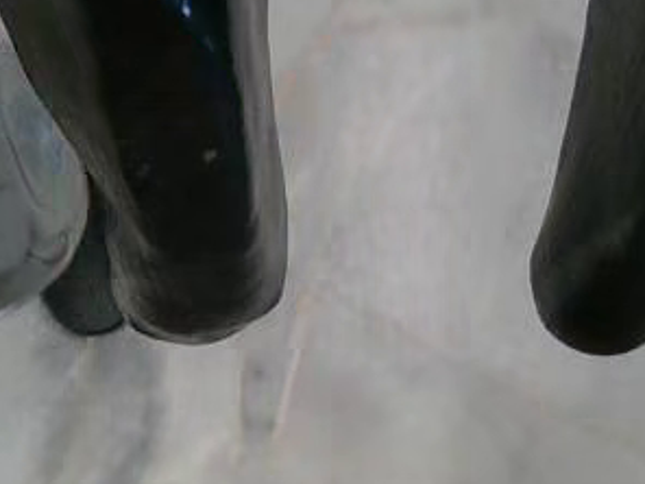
depth from camera for the point at 20,369 59.5 cm.
How long would a straight line from the point at 617,339 to the point at 232,247 be? Straight line: 4.5 cm.
Work out how far the point at 404,92 is from the camera's viewpoint. Around 67.0 cm.
Find the distance between the point at 232,247 and the camera. It's about 7.9 cm away.
What is the distance between the camera and the point at 327,221? 64.7 cm, roughly.
Please estimate how far the point at 20,369 lies from the point at 436,408. Around 30.3 cm, point to point.
Give the depth of the point at 617,339 relative to the camera. Approximately 9.5 cm.
What depth does the camera see the point at 436,408 at? Maybe 64.4 cm.
